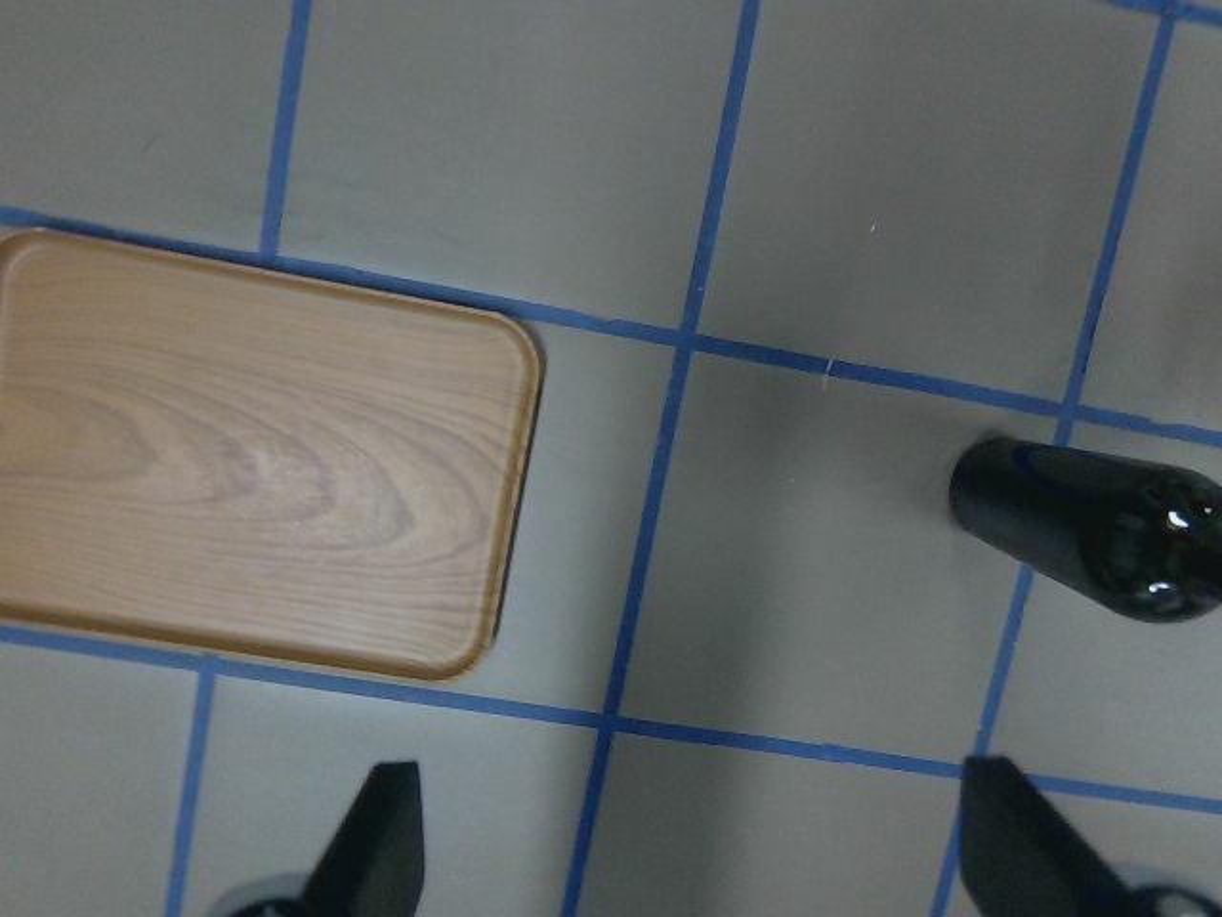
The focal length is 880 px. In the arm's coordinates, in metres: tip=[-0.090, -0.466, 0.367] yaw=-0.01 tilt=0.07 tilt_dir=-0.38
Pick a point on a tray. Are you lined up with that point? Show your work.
Tray: at (260, 463)
Spot straight below the gripper: (596, 476)
Error right in the image ≈ -0.194 m
Error up in the image ≈ 0.012 m
Image right, in the arm's axes = (cos(yaw), sin(yaw)) = (cos(-0.01), sin(-0.01)) = (1.000, -0.010)
Image up, in the arm's axes = (-sin(yaw), cos(yaw)) = (0.010, 1.000)
Move = error right · image right + error up · image up = -0.194 · (1.000, -0.010) + 0.012 · (0.010, 1.000) = (-0.194, 0.014) m
Target = tip + move = (-0.090, -0.466) + (-0.194, 0.014) = (-0.284, -0.452) m
Length of the move = √((-0.194)² + 0.014²) = 0.195 m
Lined up (within 0.02 m)? 0.195 ≥ 0.02, so no
